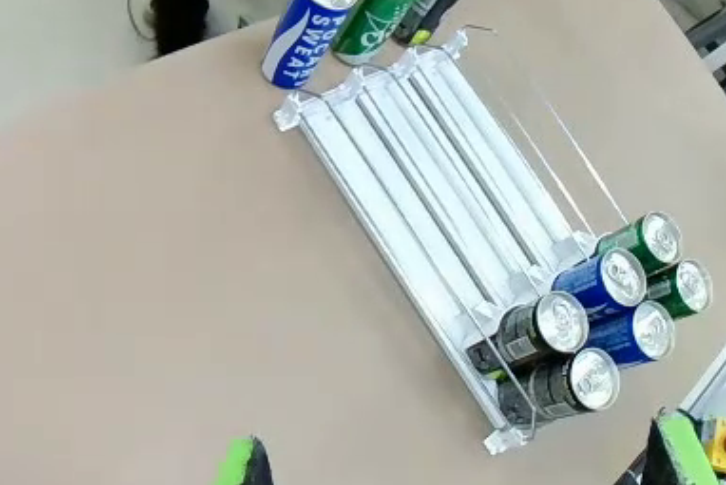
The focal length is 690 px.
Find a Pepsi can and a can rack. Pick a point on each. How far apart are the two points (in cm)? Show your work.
Pepsi can: at (639, 335), depth ≈ 55.6 cm
Can rack: at (443, 193), depth ≈ 68.3 cm
Offset in the image plane ≈ 20.5 cm
Depth offset = 68.3 - 55.6 = 12.7 cm
Total distance = sqrt(offset in the image plane^2 + depth offset^2) = sqrt(20.5^2 + 12.7^2) = 24.1 cm
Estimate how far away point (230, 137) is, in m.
0.609
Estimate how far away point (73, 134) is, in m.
0.544
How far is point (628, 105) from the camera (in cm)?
87.5
